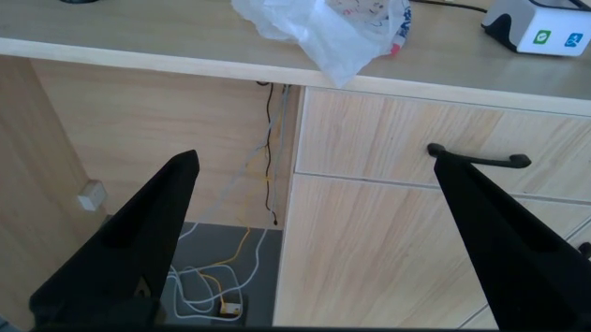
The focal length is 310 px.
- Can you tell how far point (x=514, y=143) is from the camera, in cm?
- 38.3cm
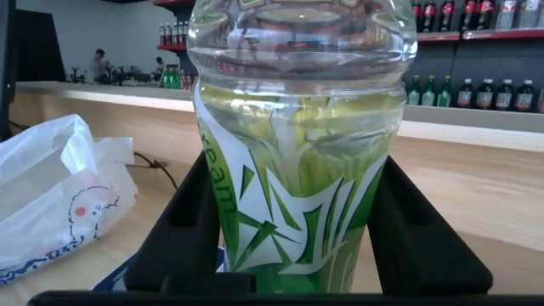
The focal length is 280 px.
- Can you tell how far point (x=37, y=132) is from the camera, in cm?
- 44.8cm
